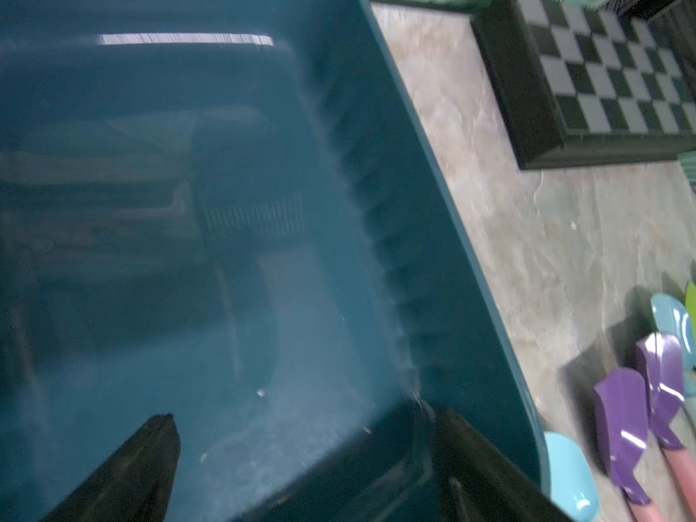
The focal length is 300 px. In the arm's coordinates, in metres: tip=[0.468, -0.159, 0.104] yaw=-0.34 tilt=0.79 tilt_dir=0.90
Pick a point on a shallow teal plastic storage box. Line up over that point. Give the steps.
Shallow teal plastic storage box: pixel (174, 231)
Going straight down, the gripper lands at: (254, 387)
Gap right in the picture: about -0.053 m
Gap up in the picture: about 0.083 m
Picture right, in the arm's axes = (cos(yaw), sin(yaw)) = (cos(-0.34), sin(-0.34)) = (0.943, -0.333)
Picture up, in the arm's axes = (-sin(yaw), cos(yaw)) = (0.333, 0.943)
Move = gap right * picture right + gap up * picture up = -0.053 * (0.943, -0.333) + 0.083 * (0.333, 0.943) = (-0.022, 0.096) m
New position = tip + move = (0.468, -0.159) + (-0.022, 0.096) = (0.446, -0.063) m
Distance to move = sqrt((-0.022)^2 + 0.096^2) = 0.098 m
Lined up to begin with (within 0.02 m)? 0.098 >= 0.02, so no
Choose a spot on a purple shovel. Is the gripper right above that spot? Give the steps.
Purple shovel: pixel (658, 349)
Going straight down, the gripper lands at: (254, 387)
Gap right in the picture: about 0.396 m
Gap up in the picture: about 0.017 m
Picture right, in the arm's axes = (cos(yaw), sin(yaw)) = (cos(-0.34), sin(-0.34)) = (0.943, -0.333)
Picture up, in the arm's axes = (-sin(yaw), cos(yaw)) = (0.333, 0.943)
Move = gap right * picture right + gap up * picture up = 0.396 * (0.943, -0.333) + 0.017 * (0.333, 0.943) = (0.379, -0.116) m
New position = tip + move = (0.468, -0.159) + (0.379, -0.116) = (0.847, -0.275) m
Distance to move = sqrt(0.379^2 + (-0.116)^2) = 0.396 m
Lined up (within 0.02 m)? 0.396 >= 0.02, so no
